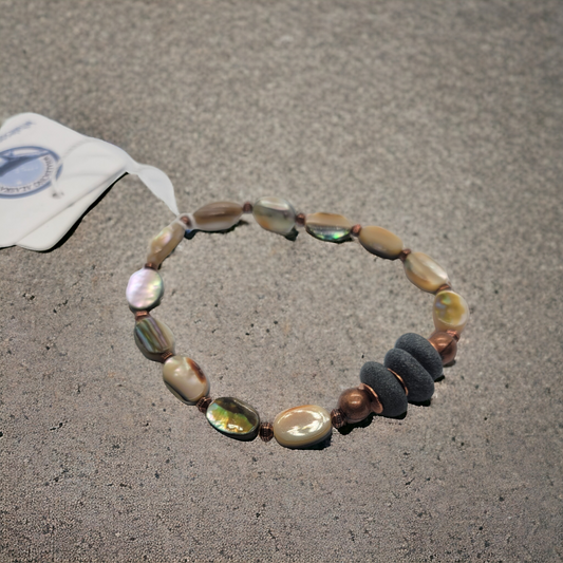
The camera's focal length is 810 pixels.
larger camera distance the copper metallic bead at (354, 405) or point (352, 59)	Point (352, 59).
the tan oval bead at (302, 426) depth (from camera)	16.2 centimeters.
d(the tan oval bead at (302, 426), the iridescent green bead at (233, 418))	1.4 centimeters.
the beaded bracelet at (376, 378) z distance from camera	16.2 centimeters.
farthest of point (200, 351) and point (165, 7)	Point (165, 7).
